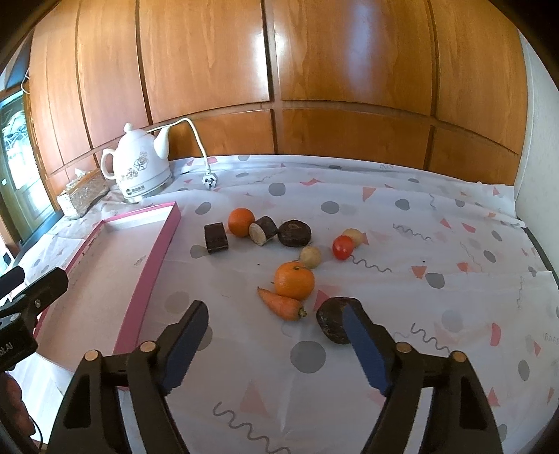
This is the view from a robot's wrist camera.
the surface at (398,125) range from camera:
380 mm
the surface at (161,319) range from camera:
193 mm
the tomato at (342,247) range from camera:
244 mm
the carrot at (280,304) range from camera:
191 mm
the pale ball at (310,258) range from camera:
237 mm
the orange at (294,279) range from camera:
199 mm
